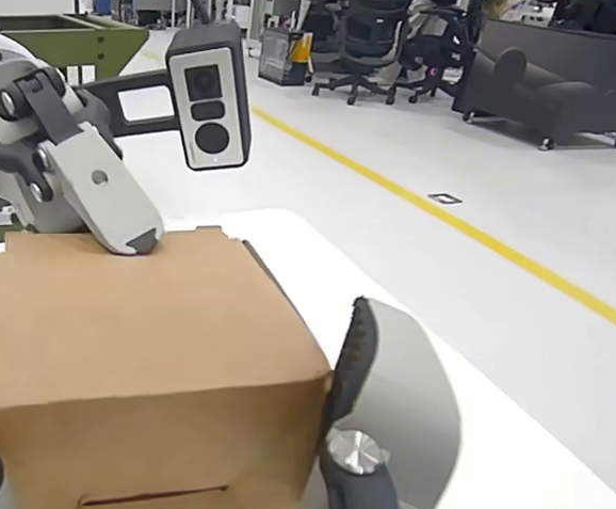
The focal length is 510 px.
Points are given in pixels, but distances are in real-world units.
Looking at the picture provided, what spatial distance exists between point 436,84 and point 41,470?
553.3 centimetres

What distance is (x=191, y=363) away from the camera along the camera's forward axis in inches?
4.20

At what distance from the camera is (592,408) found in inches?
65.80

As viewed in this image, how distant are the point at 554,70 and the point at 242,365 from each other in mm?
4633

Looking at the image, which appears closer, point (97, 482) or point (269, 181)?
point (97, 482)

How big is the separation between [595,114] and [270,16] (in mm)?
2903

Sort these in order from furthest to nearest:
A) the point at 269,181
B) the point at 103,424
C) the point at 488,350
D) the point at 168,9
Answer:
the point at 168,9
the point at 269,181
the point at 488,350
the point at 103,424

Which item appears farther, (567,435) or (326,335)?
(567,435)

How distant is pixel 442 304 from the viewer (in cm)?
206.3

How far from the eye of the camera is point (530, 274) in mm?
2397

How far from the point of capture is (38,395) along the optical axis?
89 millimetres

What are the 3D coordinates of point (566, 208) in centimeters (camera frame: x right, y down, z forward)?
(138.1, -23.8, 324.1)

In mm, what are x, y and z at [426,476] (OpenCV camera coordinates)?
(20, 37, 88)

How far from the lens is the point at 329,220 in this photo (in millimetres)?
2604

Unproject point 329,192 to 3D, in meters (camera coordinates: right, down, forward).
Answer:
(0.089, -0.328, 2.926)

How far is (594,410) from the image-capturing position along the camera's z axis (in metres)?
1.664

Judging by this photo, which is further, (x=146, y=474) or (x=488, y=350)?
(x=488, y=350)

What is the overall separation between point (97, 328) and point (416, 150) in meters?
3.817

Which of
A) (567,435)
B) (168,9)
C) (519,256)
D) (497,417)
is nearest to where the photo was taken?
(497,417)

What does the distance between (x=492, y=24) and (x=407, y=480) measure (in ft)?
15.927

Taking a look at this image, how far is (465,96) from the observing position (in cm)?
474.4

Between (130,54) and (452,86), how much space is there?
186.49 inches

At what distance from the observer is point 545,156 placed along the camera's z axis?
4176mm
